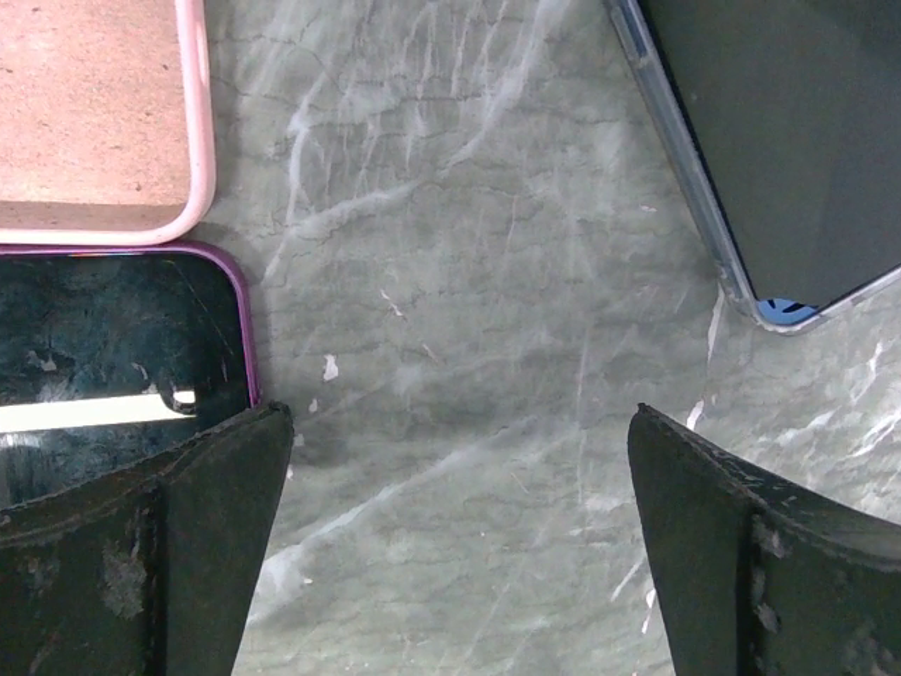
The Euclidean distance from the gripper fingertips to the empty pink case near <27, 113> is 109 mm.
